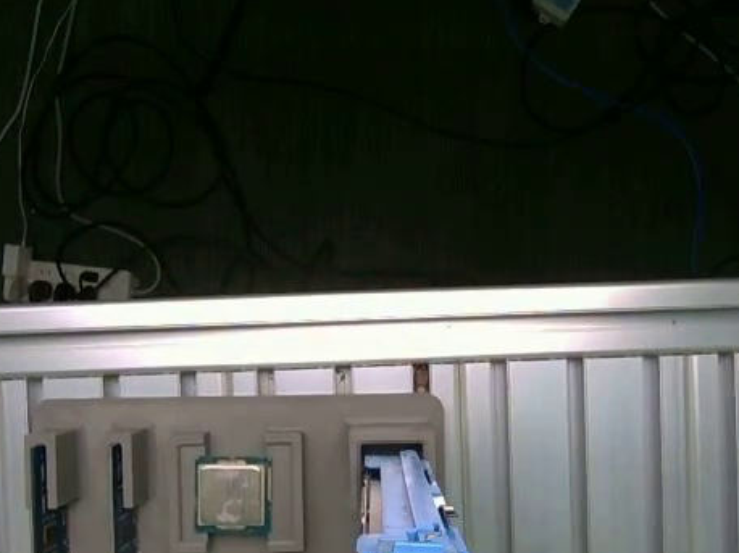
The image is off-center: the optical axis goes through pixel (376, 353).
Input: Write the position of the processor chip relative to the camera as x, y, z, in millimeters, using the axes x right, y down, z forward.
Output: (-69, 69, 308)
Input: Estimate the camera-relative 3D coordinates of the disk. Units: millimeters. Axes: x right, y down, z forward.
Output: (8, 43, 188)
